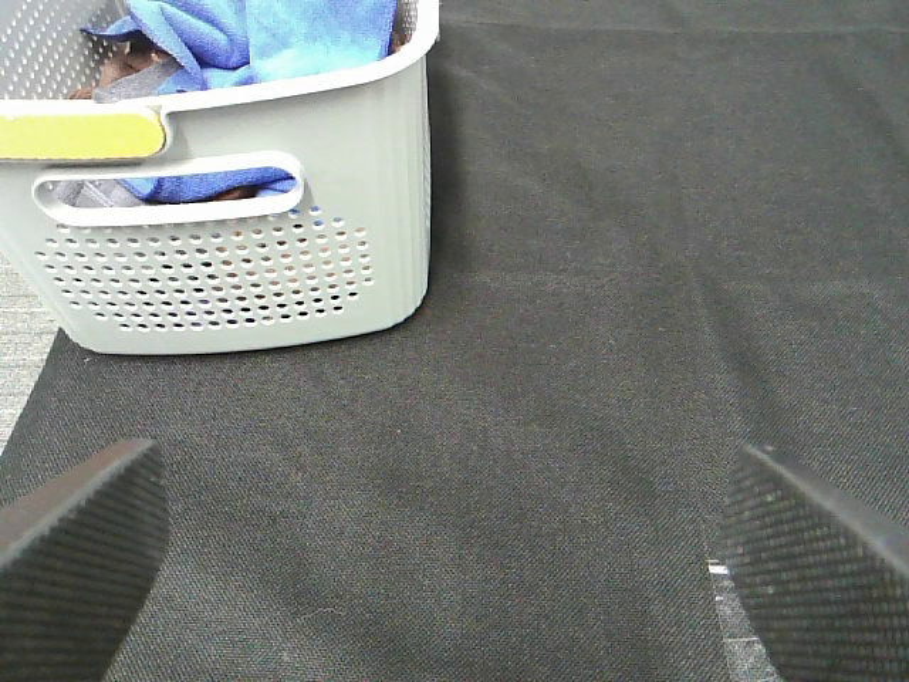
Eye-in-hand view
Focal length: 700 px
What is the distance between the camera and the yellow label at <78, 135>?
It's roughly 29.3 centimeters from the lens.

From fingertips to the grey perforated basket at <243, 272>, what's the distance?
Around 28.7 centimeters to the grey perforated basket at <243, 272>.

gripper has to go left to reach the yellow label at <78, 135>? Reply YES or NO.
YES

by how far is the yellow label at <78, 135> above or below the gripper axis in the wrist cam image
3.6 centimeters up in the wrist view.

